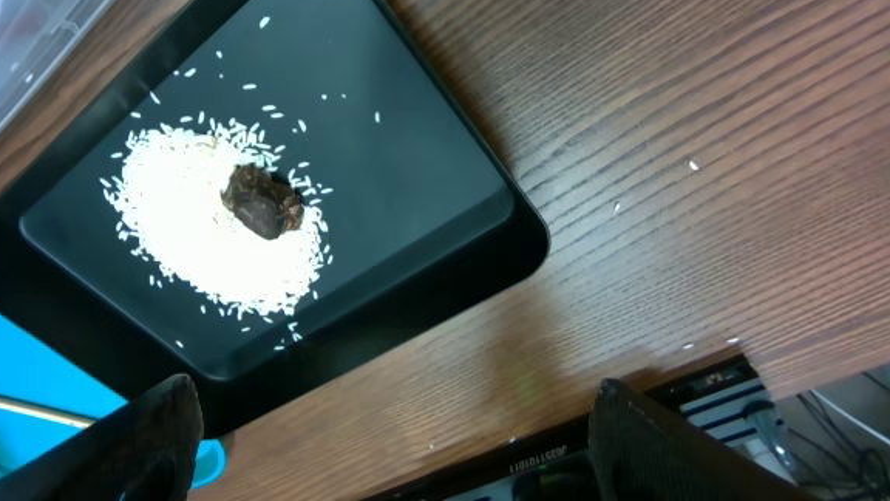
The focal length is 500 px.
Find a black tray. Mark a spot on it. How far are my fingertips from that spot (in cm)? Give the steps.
Where the fingertips would meet: pixel (391, 405), depth: about 9.5 cm
Black tray: pixel (436, 228), depth: about 28.2 cm
Ahead = object depth - fingertip depth = 28.2 - 9.5 = 18.7 cm
Right of the fingertips: about 2.5 cm
Down from the fingertips: about -3.1 cm
Distance = sqrt(ahead^2 + right^2 + down^2) = sqrt(18.7^2 + 2.5^2 + (-3.1)^2) = 19.1 cm
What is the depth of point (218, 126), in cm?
25.5
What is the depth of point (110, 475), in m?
0.067
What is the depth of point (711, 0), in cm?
21.7
